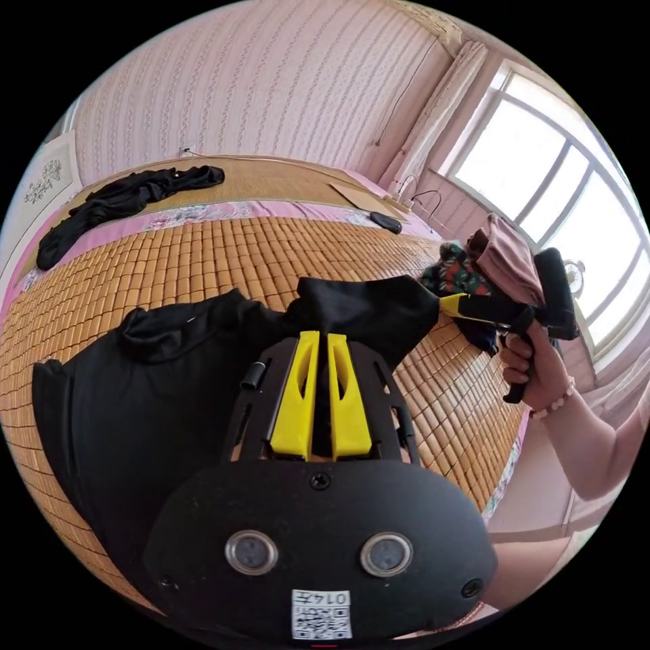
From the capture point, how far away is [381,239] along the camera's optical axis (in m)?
0.83

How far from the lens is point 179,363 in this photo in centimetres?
25.6

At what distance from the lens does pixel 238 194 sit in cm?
69.4

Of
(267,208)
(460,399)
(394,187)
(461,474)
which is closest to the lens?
(461,474)

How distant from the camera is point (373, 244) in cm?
76.8

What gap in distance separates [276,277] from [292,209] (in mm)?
470

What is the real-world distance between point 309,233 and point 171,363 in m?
0.60

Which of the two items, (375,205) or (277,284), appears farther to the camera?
(375,205)

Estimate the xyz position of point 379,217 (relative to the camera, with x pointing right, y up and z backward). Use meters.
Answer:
(0.302, 0.673, -0.977)

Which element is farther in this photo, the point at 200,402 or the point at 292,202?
the point at 292,202

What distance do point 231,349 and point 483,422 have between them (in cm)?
71.8

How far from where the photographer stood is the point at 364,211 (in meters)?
1.00

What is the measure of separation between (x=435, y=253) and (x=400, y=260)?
468 millimetres

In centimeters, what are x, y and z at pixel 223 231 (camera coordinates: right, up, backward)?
(-34.4, 32.7, -51.6)

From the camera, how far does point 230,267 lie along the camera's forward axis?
1.453 feet

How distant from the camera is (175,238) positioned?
0.44 m

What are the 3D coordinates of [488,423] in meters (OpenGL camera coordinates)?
(0.521, -0.298, -0.440)

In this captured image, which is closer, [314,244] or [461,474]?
[461,474]

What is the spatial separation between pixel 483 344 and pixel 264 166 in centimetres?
172.7

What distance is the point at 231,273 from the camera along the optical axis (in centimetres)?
43.4

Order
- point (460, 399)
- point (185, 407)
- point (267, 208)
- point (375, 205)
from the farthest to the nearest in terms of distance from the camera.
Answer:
point (375, 205), point (267, 208), point (460, 399), point (185, 407)

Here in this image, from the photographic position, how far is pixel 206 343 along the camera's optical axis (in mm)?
292

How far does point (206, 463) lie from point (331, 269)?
0.56 m
